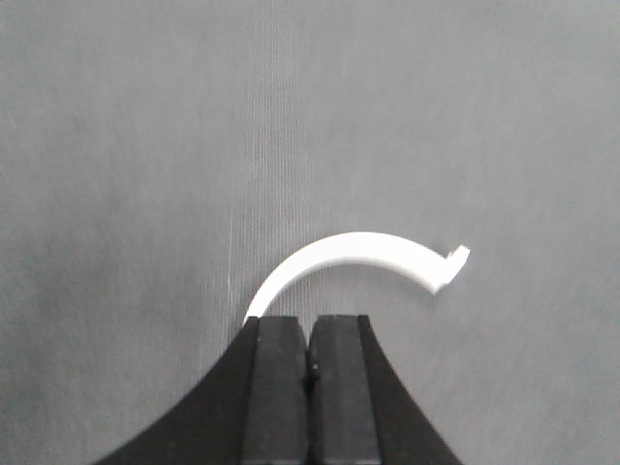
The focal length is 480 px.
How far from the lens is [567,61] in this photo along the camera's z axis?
1.371 ft

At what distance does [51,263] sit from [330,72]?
24.7 centimetres

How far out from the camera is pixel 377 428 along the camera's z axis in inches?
2.94

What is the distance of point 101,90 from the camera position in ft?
1.18

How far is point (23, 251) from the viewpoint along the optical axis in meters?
0.31

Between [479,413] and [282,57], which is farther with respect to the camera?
[282,57]

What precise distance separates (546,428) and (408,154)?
0.20 m

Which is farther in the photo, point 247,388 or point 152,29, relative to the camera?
point 152,29

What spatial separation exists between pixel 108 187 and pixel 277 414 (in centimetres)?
28.8

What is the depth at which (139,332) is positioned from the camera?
0.30 meters

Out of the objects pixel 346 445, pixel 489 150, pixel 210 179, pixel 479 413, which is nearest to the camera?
pixel 346 445

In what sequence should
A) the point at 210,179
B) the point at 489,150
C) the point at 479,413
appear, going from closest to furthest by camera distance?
the point at 479,413
the point at 210,179
the point at 489,150

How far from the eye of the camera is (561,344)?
0.32 m

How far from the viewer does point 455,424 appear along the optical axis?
29.4 centimetres

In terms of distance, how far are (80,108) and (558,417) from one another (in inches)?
15.16

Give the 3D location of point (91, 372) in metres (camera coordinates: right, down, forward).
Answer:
(-0.124, 0.097, 0.288)

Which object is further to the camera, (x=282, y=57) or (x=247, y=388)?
(x=282, y=57)

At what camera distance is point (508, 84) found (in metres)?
0.40

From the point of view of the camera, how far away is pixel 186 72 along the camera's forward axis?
0.37 meters

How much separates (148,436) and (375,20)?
40.3cm

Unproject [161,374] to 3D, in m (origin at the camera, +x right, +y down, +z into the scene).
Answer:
(-0.083, 0.099, 0.291)

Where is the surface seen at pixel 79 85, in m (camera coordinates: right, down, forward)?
(-0.163, -0.093, 0.359)

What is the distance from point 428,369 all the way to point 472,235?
101mm
